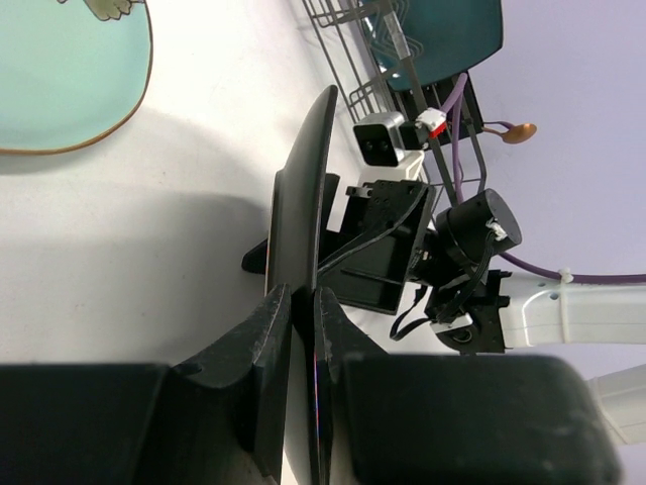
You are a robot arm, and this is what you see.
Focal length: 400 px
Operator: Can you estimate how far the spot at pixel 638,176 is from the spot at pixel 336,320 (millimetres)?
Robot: 760
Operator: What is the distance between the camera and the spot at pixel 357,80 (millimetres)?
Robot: 570
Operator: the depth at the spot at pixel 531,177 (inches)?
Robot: 28.6
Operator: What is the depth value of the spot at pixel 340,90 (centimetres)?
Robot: 51.9
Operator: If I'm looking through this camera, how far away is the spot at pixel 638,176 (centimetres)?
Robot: 64.1
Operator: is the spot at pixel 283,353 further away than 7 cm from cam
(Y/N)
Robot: Y
